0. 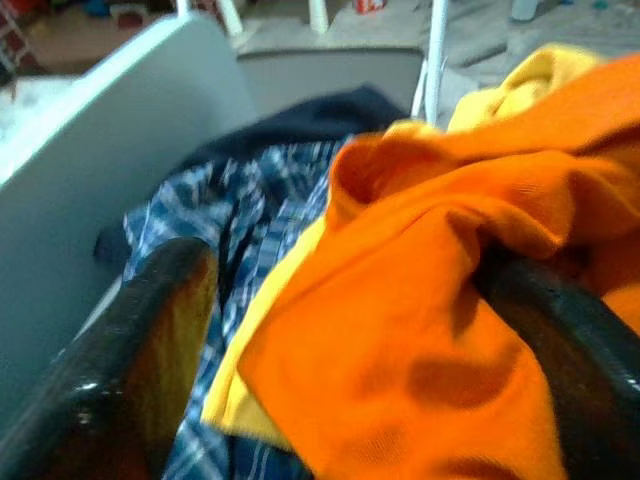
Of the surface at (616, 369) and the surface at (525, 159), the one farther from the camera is the surface at (525, 159).
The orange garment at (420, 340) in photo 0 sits 7.7 centimetres from the camera.
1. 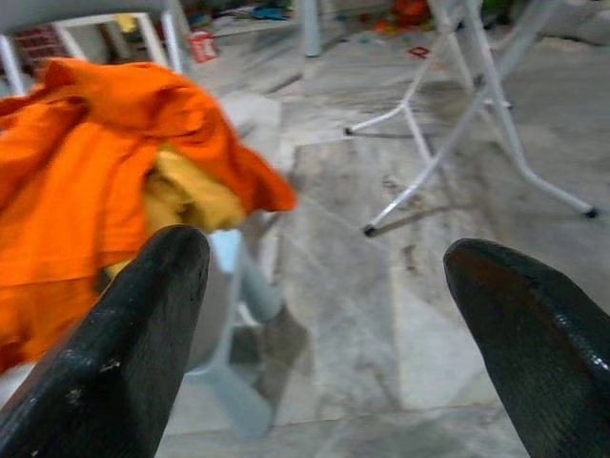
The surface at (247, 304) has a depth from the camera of 90.1 centimetres.
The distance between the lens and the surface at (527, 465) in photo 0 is 6.4 centimetres.
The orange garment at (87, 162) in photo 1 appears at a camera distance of 35.3 centimetres.
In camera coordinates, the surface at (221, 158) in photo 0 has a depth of 22.1 centimetres.
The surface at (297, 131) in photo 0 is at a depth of 23.5 centimetres.
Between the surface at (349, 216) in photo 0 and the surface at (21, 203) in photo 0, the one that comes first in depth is the surface at (349, 216) in photo 0.
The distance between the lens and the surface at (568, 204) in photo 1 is 105.3 centimetres.
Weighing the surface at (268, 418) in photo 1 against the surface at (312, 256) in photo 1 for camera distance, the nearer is the surface at (268, 418) in photo 1.
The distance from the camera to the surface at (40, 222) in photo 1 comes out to 32.8 centimetres.
